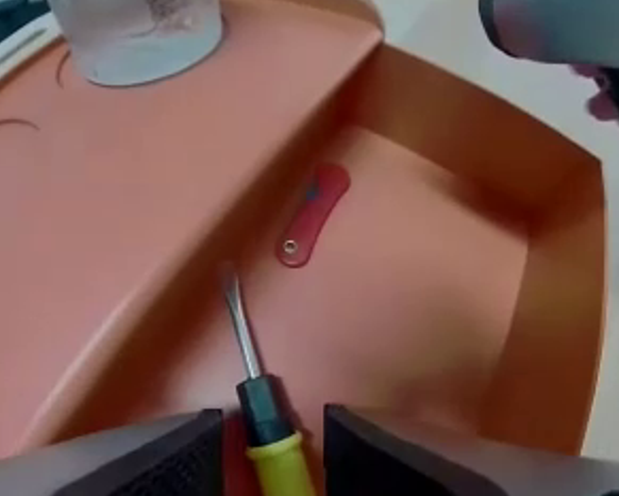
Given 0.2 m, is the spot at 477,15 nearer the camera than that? No
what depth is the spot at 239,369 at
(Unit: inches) Looks like 4.6 in.
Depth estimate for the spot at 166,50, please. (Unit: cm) Maybe 9.7 cm.
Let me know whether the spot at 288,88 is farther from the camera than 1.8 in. Yes
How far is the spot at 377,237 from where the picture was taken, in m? Looks like 0.155 m.
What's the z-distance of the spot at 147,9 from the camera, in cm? Looks like 8.2 cm.
